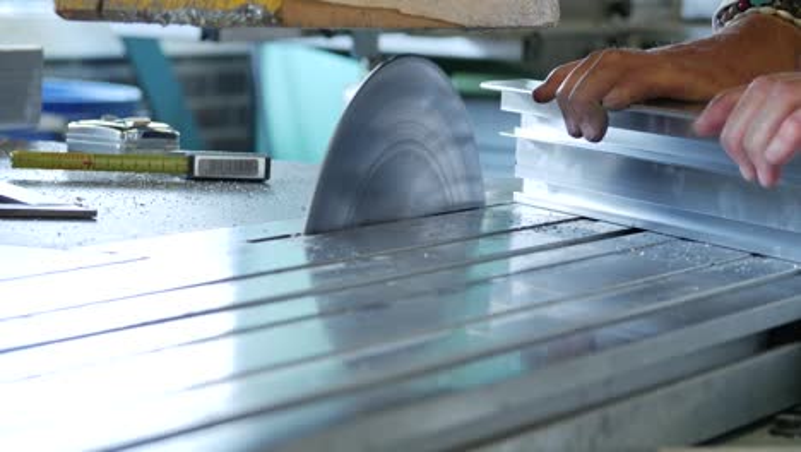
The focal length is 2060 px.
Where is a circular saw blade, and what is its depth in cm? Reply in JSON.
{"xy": [399, 151], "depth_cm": 184.0}
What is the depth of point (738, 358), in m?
1.571
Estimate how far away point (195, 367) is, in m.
1.427
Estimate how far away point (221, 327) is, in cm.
150.6
